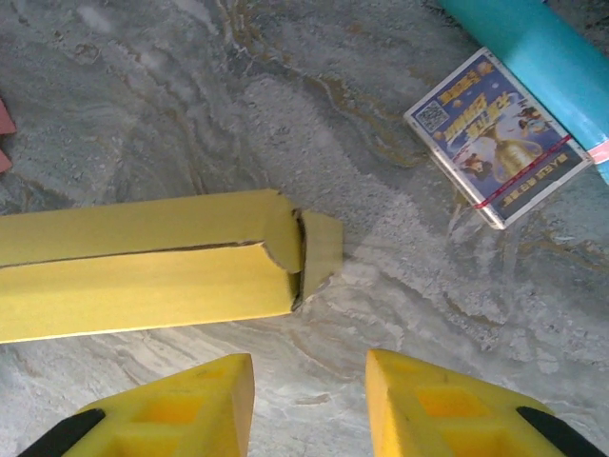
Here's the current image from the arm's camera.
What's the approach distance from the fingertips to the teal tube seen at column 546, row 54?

144 millimetres or so.

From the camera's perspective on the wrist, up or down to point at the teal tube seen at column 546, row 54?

Should be up.

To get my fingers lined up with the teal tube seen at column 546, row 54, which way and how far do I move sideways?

For the teal tube seen at column 546, row 54: 126 millimetres right.

